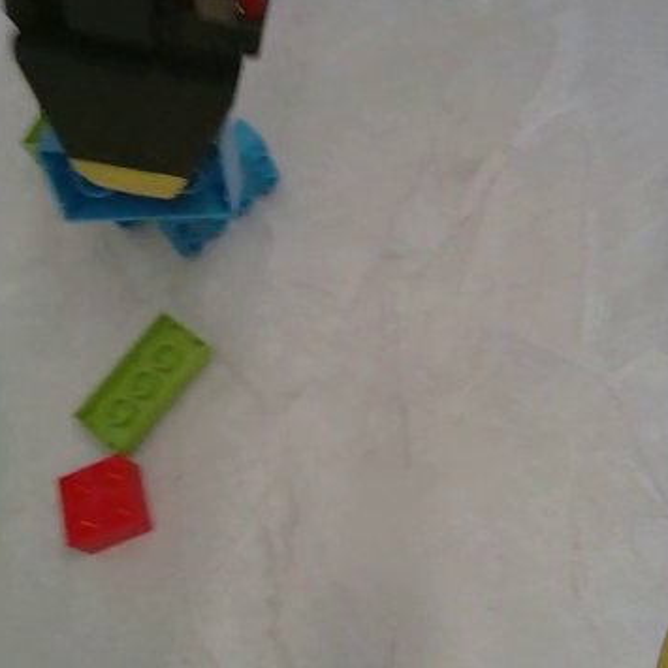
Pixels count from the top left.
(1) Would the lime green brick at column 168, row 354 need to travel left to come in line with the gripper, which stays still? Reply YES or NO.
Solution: NO
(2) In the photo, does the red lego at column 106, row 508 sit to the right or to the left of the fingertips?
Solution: left
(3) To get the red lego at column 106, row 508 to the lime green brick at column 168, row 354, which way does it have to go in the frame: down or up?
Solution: up
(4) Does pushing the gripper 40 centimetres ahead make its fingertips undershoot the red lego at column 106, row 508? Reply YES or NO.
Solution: NO
